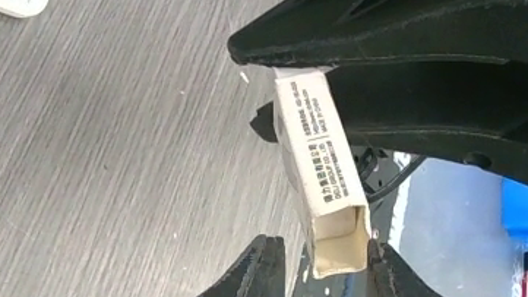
In this image, is the tiny whitish staple box at [323, 176] less than 3 centimetres from the tips of the fingers? Answer yes or no.
yes
